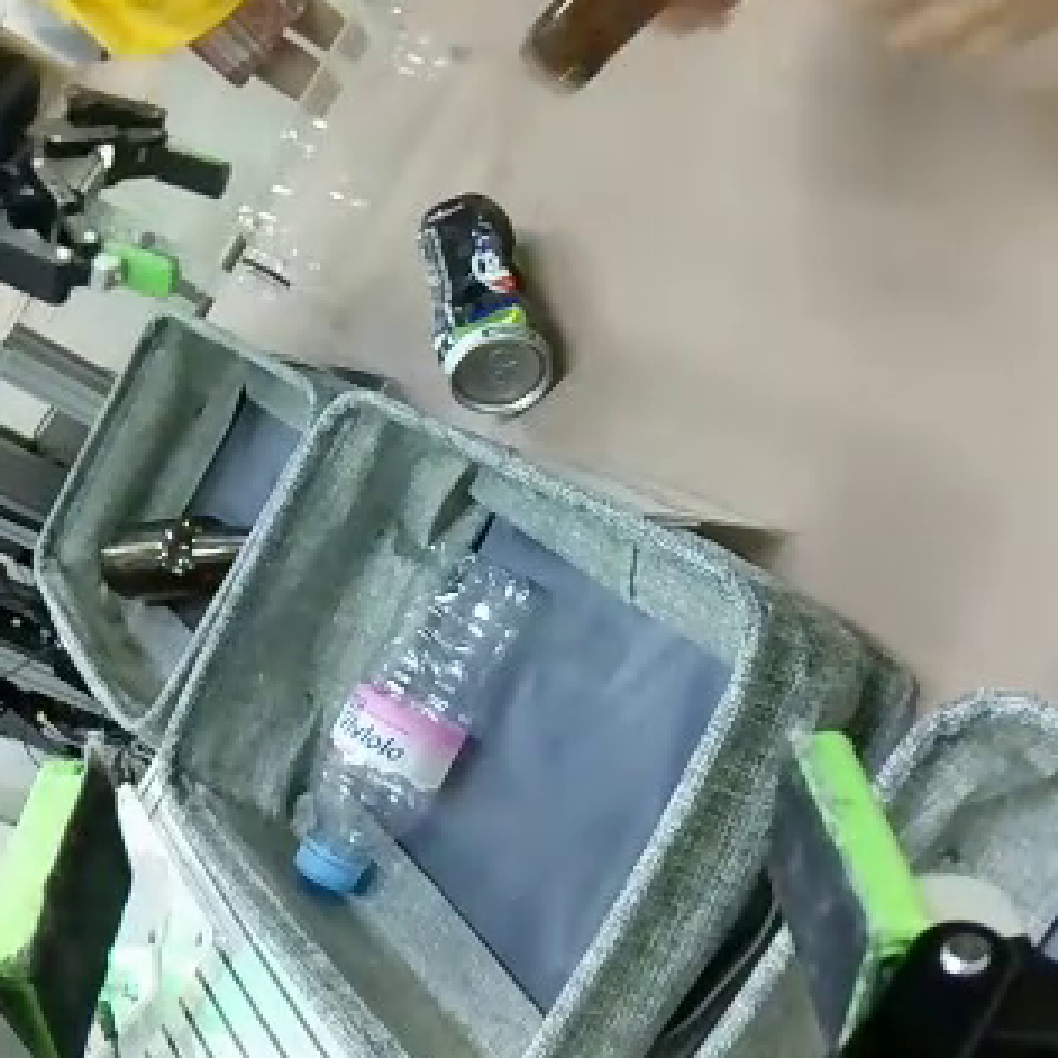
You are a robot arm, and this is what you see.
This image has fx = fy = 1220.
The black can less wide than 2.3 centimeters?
No.
